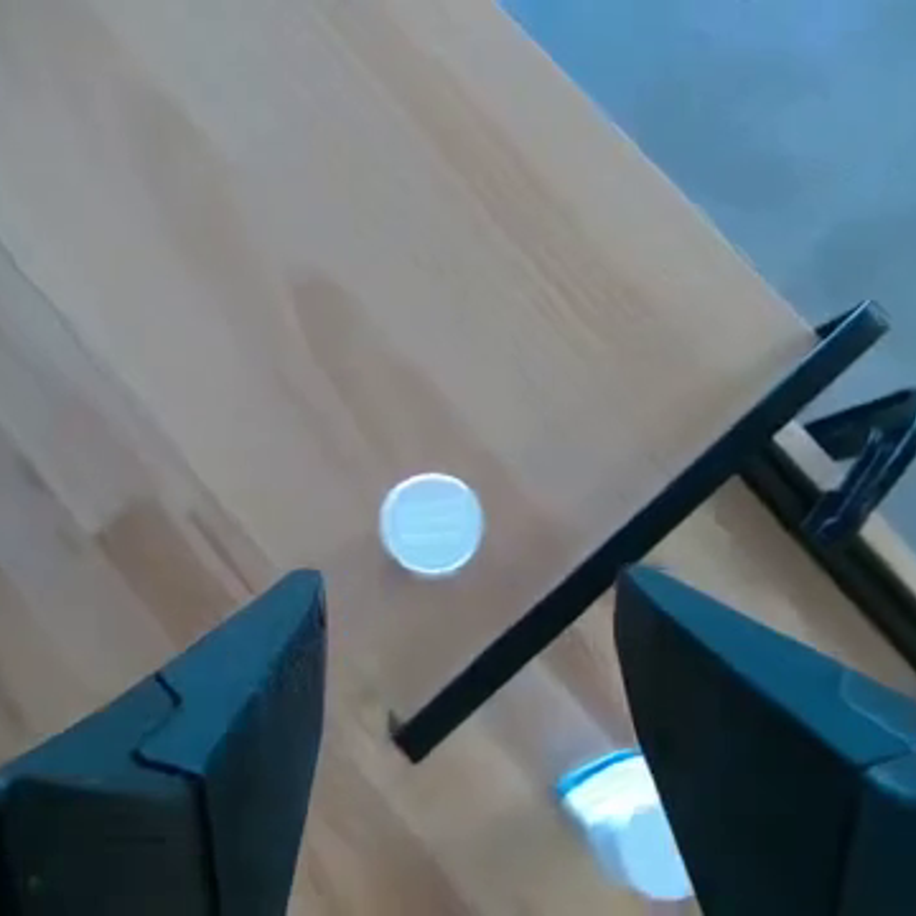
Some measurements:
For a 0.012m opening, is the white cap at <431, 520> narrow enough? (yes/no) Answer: no
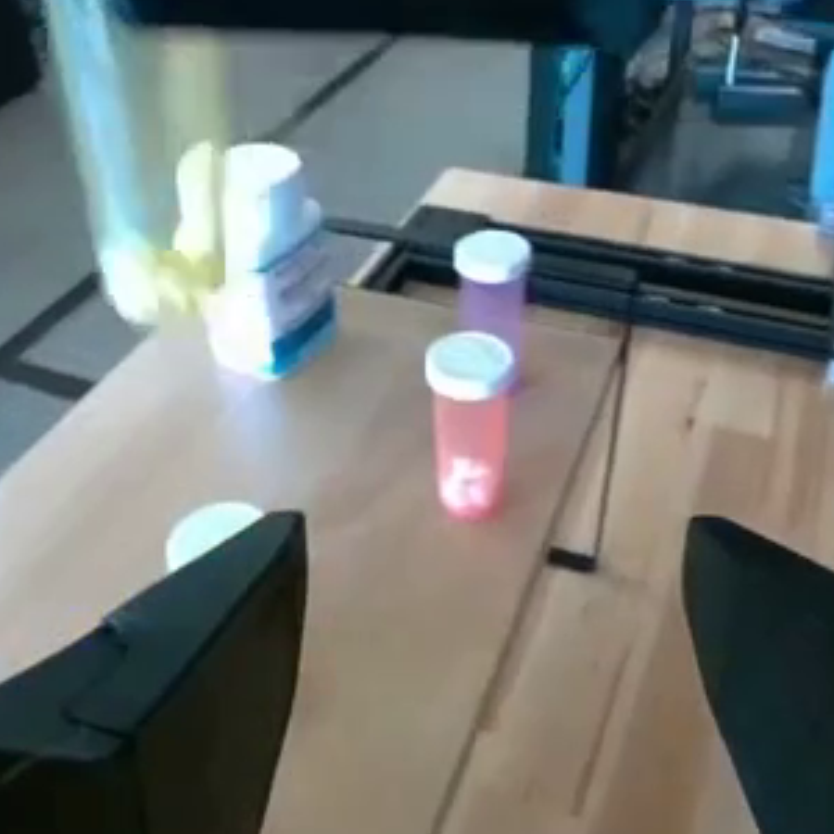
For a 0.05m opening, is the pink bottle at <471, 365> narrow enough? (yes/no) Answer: yes
